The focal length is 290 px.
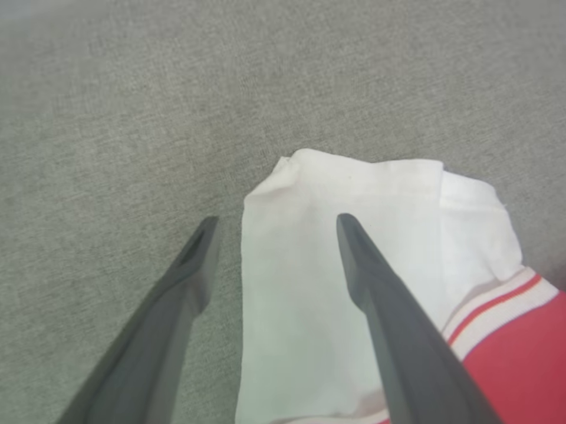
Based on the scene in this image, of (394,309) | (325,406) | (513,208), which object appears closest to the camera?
(394,309)

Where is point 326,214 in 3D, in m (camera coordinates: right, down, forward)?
(0.022, 0.001, 0.143)

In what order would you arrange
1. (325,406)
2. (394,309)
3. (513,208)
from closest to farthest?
(394,309) < (325,406) < (513,208)

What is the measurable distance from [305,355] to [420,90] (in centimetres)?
15.2

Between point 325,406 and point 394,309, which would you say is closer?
point 394,309

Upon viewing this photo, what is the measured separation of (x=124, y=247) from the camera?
0.455 ft

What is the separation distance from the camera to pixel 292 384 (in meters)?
0.135

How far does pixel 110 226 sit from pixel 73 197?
23 millimetres

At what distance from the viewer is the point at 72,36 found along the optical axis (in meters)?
0.153

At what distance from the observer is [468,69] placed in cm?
15.9

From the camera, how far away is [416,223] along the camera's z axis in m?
0.148

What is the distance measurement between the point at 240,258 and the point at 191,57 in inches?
4.33

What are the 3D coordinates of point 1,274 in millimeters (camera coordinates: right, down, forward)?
(-133, 30, 135)

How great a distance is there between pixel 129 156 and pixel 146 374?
11.6 cm

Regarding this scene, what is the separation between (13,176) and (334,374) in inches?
7.15

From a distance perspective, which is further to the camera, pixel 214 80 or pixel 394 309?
pixel 214 80

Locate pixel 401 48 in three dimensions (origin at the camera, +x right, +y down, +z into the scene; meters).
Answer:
(0.068, -0.094, 0.158)

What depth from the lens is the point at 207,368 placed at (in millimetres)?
137

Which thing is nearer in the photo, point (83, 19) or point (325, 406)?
point (325, 406)

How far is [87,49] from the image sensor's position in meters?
0.152

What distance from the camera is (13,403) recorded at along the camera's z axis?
0.131 meters

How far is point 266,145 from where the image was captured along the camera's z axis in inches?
5.77

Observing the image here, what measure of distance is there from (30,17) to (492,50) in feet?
0.879
